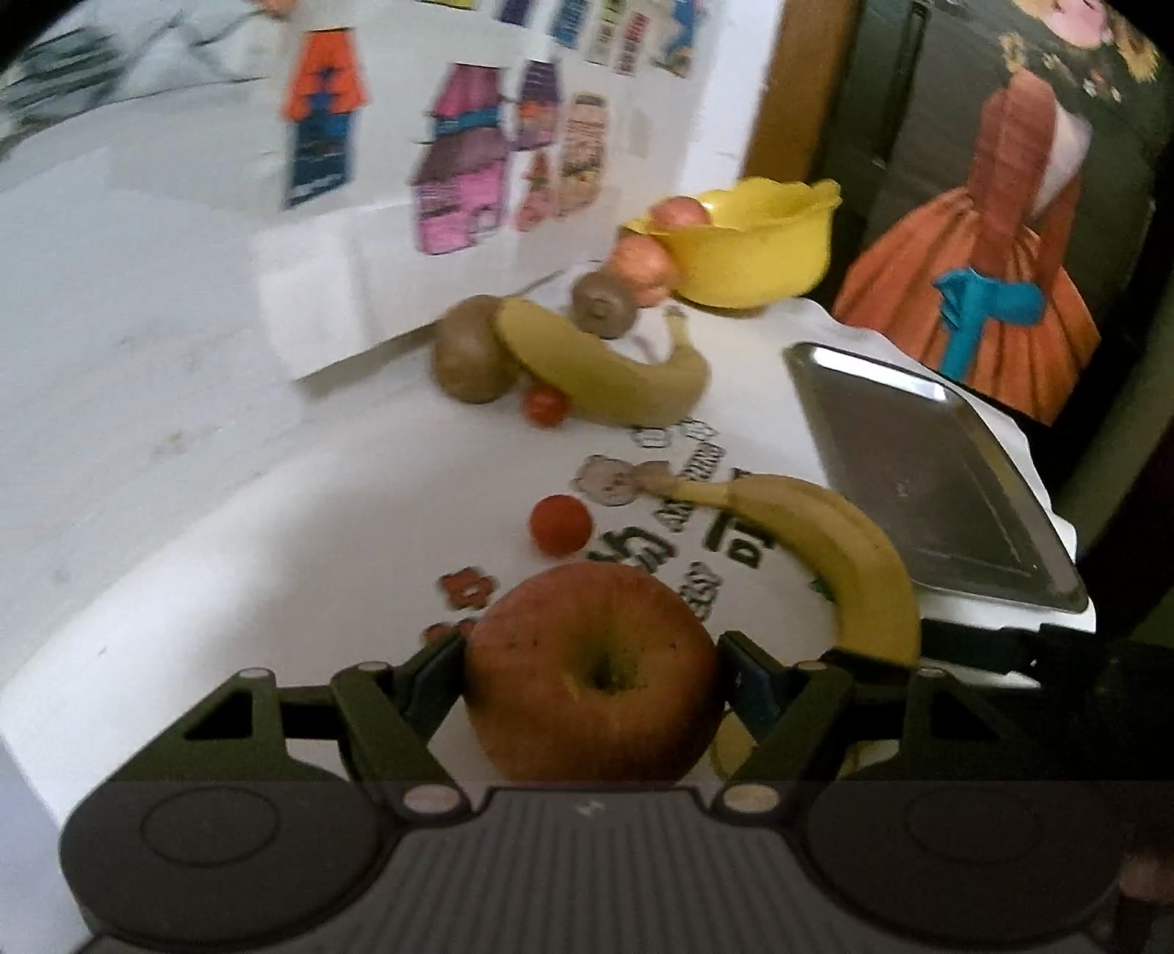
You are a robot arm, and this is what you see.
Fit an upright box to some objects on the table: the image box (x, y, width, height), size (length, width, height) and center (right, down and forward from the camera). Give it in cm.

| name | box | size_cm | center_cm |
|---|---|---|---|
| red cherry tomato | [528, 495, 66, 63] | [2.5, 1.9, 1.8] | [-1.1, 2.2, 22.6] |

